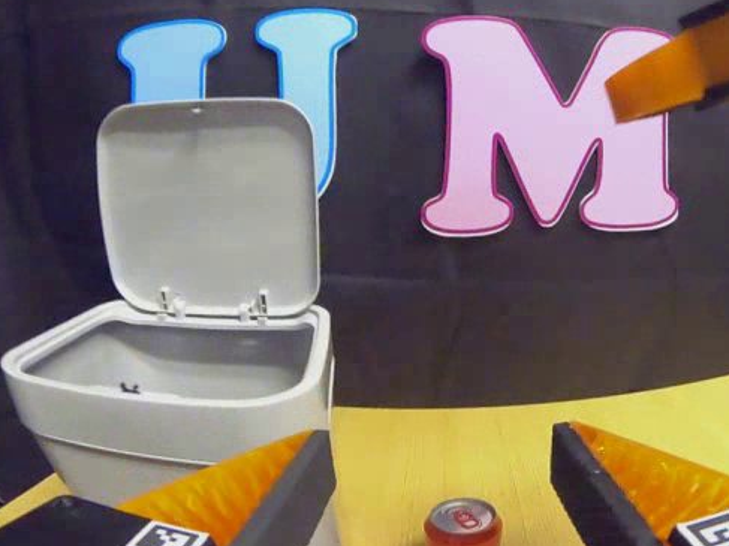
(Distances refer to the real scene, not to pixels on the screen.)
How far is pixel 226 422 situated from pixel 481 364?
1.660 ft

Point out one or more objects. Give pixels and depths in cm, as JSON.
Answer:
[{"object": "red pop can", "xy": [461, 540], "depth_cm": 31.3}]

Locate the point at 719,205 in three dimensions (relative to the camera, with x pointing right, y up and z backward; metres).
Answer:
(0.510, 0.091, -0.549)

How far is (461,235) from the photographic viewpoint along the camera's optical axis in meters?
0.59

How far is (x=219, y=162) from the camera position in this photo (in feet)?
1.21

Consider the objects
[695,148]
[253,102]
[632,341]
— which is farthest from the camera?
[632,341]

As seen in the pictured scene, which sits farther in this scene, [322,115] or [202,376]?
[322,115]

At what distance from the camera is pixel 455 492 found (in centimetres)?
52.1

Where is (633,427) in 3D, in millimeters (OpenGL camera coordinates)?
(376, -276, -592)

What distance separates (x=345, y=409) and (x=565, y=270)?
1.350 ft

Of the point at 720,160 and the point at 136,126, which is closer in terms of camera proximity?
the point at 136,126

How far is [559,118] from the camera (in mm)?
528

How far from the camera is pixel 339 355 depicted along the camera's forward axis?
27.05 inches

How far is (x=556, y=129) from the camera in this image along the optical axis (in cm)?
53.3

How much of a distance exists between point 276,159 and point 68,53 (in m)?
0.47

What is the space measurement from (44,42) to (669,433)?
1.12 m

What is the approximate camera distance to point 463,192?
0.57 metres

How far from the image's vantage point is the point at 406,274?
0.62 meters
